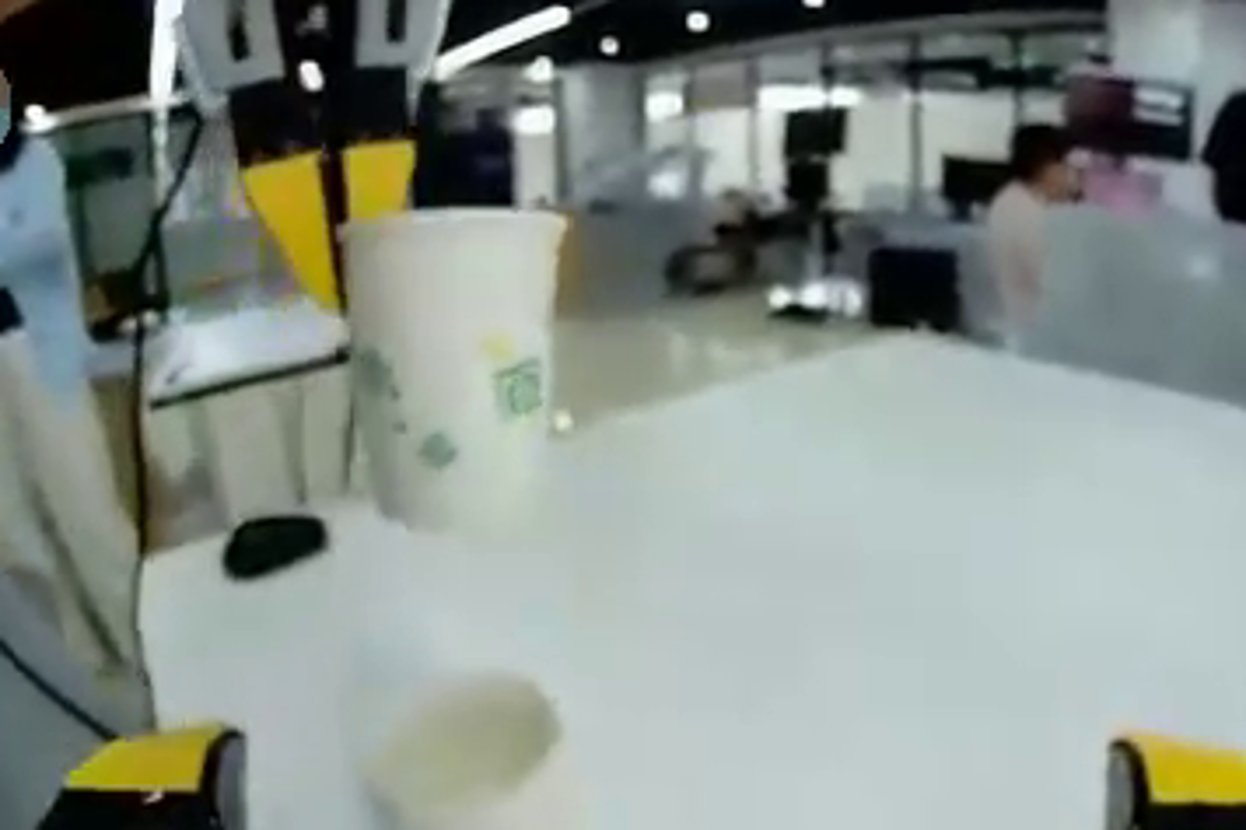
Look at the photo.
- The paper cup at <446, 281> — how wide is it in reality?
- 5.6cm, roughly.
- What's the distance from my viewpoint to the paper cup at <446, 281>?
- Its depth is about 18.4cm.
